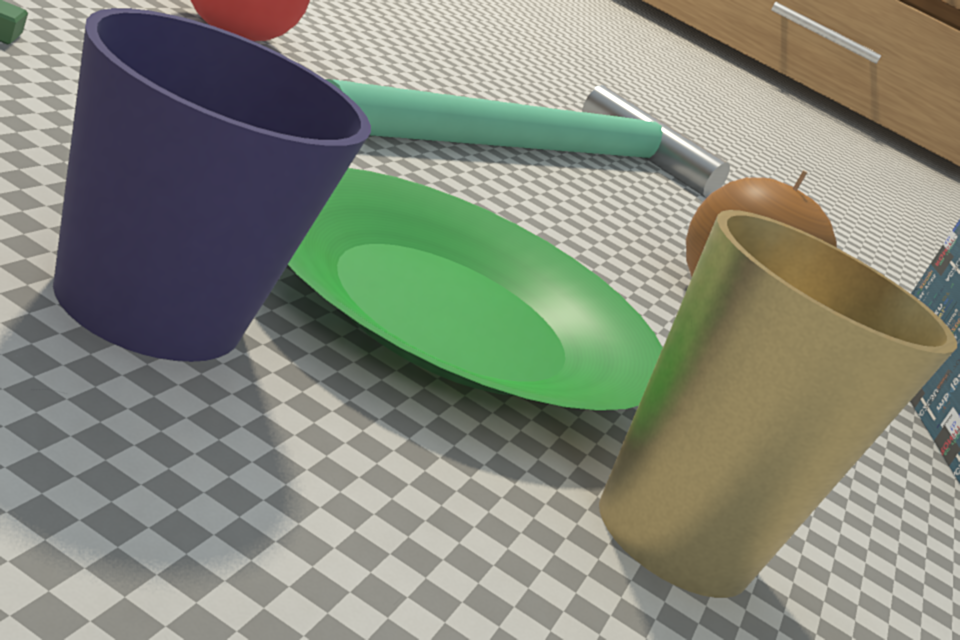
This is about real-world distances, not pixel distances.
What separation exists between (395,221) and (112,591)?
0.830 feet

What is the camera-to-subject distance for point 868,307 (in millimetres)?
361

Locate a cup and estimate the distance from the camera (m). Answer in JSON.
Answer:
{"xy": [762, 401], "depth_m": 0.315}

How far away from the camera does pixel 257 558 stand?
0.909ft

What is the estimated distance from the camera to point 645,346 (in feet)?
1.49

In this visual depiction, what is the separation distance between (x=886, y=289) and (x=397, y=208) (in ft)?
0.67

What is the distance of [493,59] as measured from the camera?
2.905 feet

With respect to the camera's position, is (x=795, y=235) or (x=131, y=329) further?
(x=795, y=235)

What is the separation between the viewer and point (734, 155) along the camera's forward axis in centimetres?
96.3

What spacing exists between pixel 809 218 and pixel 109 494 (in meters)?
0.38

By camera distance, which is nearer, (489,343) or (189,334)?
(189,334)

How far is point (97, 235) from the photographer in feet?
1.04

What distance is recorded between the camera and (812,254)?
0.37 metres

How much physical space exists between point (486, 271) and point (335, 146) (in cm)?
18.1

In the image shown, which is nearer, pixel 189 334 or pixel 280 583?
pixel 280 583

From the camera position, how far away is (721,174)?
2.581 ft

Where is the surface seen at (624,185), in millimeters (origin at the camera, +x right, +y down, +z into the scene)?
(88, -82, 726)

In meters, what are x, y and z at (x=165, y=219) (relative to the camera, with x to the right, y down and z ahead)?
(-0.081, -0.026, 0.307)
